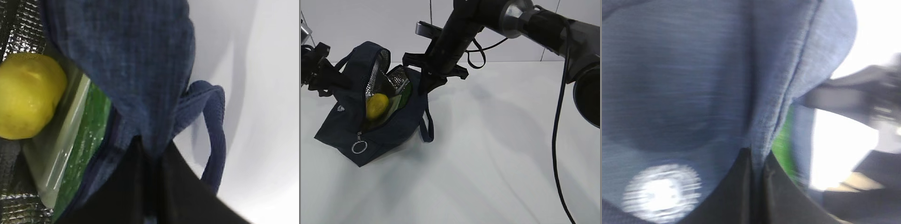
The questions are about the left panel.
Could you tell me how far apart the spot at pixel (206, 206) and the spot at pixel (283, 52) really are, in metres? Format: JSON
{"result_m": 0.173}
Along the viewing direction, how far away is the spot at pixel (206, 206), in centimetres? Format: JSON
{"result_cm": 7.2}
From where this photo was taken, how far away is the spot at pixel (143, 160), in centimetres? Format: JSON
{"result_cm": 9.7}
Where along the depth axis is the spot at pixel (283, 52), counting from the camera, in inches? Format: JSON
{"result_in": 8.2}
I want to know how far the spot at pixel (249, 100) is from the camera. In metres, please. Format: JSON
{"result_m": 0.225}
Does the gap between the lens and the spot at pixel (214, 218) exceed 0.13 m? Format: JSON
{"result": false}
